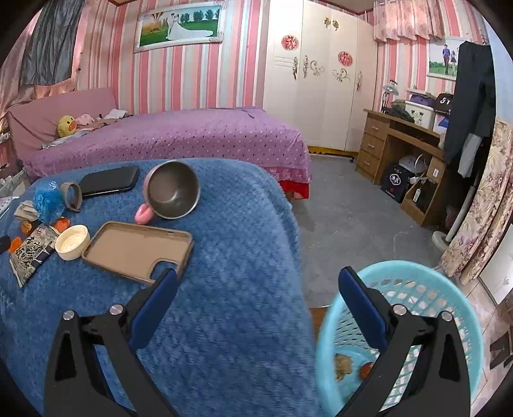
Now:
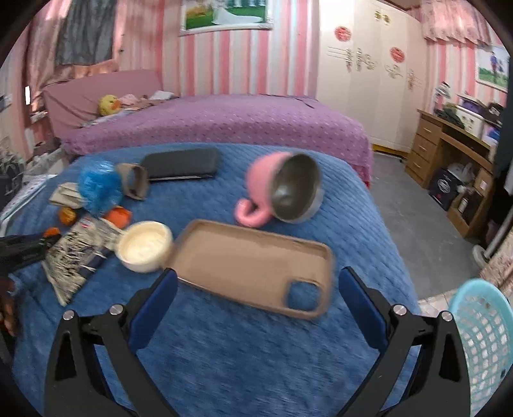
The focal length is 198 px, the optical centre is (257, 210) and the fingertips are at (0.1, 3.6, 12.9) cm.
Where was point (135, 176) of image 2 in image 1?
[74, 192]
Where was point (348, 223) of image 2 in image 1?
[221, 215]
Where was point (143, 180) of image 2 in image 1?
[79, 196]
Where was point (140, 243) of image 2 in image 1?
[70, 241]
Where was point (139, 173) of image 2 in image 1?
[77, 190]
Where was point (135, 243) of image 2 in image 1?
[67, 241]
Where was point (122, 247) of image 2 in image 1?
[58, 244]
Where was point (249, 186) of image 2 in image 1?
[143, 193]
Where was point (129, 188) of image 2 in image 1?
[69, 202]
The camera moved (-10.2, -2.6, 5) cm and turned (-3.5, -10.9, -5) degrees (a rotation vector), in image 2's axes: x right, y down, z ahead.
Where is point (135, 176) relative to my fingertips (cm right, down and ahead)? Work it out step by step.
Match in image 1: (74, 192)
Lens distortion: too large to triangulate
Depth by eye ~ 24.6 cm
Right of the camera ~ -17.7 cm
Down from the camera ~ -5.0 cm
Offset = (right, down, depth) - fingertips = (-17.7, -5.0, 24.6) - (0.1, 3.6, 12.9) = (-17.8, -8.6, 11.7) cm
Between the fingers? no
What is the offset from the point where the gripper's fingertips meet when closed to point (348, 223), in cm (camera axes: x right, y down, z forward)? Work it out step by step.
Match in image 1: (221, 215)
Lens distortion: too large to triangulate
Depth by eye ~ 21.7 cm
Right of the camera ~ 10.8 cm
Down from the camera ~ 1.5 cm
Offset = (right, down, depth) - fingertips = (10.8, 1.5, 21.7) - (0.1, 3.6, 12.9) = (10.7, -2.1, 8.8) cm
Between the fingers? no
